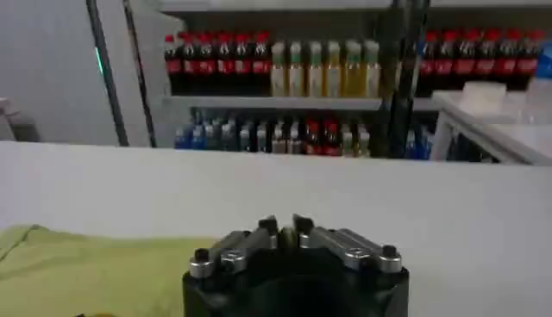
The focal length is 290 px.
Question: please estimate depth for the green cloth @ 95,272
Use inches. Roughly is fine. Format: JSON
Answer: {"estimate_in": 9}

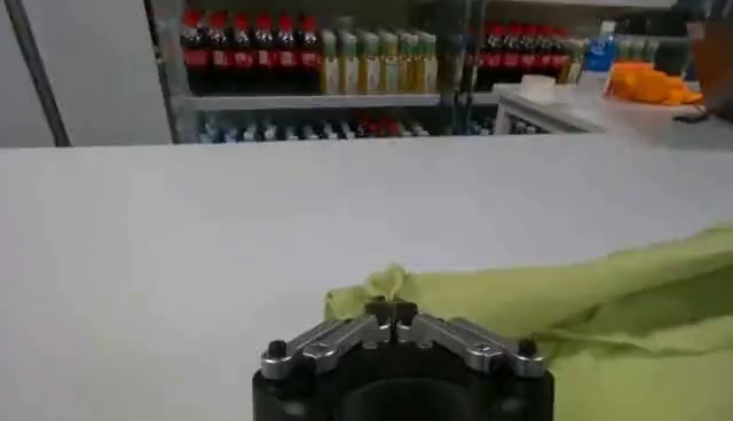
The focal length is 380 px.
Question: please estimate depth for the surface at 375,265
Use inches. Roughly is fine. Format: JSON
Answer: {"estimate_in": 14}

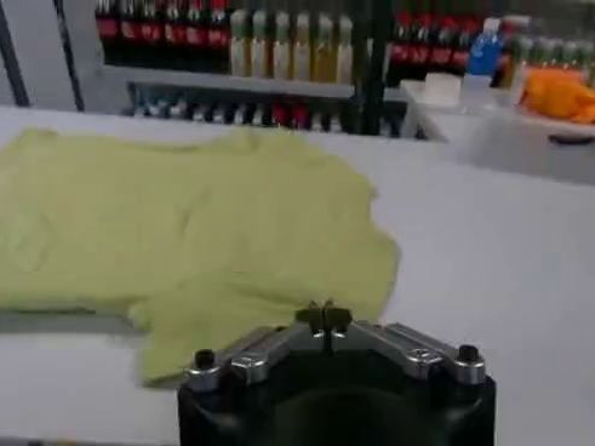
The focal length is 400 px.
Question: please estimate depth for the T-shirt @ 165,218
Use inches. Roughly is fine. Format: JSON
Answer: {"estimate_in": 18}

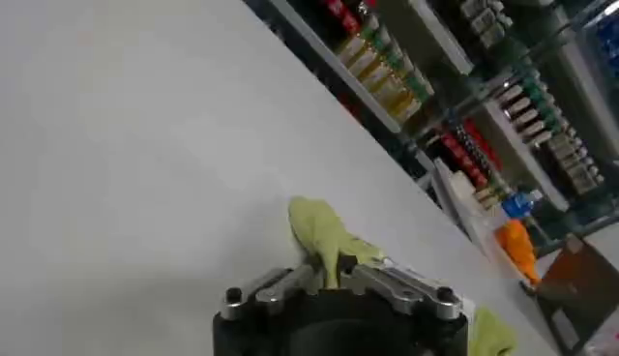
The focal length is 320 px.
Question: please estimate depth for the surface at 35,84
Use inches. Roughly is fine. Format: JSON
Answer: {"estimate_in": 6}

